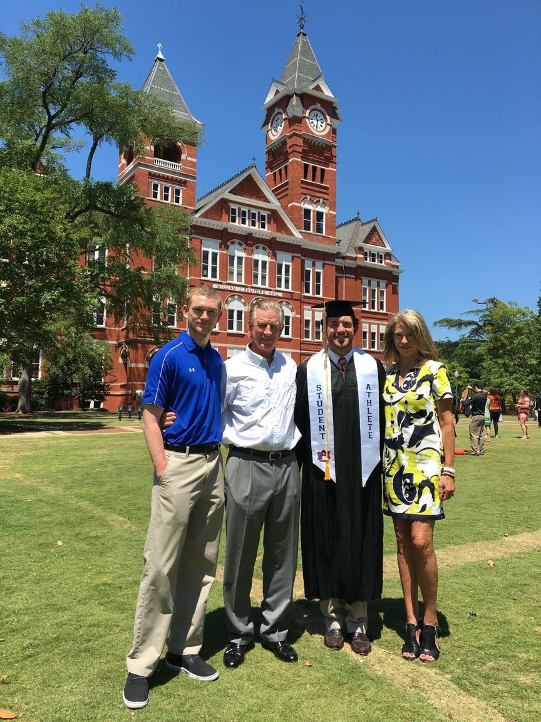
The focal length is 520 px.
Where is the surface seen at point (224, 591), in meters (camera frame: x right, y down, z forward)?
(-0.29, 1.47, 3.33)

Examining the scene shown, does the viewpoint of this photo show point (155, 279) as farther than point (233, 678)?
Yes

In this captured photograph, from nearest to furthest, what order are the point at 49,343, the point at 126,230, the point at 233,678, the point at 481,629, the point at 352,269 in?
the point at 233,678, the point at 481,629, the point at 49,343, the point at 126,230, the point at 352,269

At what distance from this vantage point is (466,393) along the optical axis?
16.0 m

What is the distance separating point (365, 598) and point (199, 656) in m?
1.11

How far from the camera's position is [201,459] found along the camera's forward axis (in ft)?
10.0

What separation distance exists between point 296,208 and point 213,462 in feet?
140

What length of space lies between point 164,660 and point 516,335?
50.9 metres

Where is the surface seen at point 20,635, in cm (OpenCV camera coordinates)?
(-162, 178, 340)

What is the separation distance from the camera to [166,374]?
3.06 meters

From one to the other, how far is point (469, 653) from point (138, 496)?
549 cm

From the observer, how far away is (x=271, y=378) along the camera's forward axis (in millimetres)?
3416

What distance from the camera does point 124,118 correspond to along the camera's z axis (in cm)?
2292

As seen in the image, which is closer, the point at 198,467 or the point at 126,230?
the point at 198,467

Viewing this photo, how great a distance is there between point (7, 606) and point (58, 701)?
1437 mm

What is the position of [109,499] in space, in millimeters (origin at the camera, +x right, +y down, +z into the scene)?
(-2305, 1990, 7508)

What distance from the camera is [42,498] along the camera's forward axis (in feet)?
24.8

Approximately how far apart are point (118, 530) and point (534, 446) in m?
13.9

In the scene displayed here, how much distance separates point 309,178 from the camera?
146 feet

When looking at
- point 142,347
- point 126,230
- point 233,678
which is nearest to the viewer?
point 233,678

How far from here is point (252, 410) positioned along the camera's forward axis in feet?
10.9

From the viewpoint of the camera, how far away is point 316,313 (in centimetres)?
4441

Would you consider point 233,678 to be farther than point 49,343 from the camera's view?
No
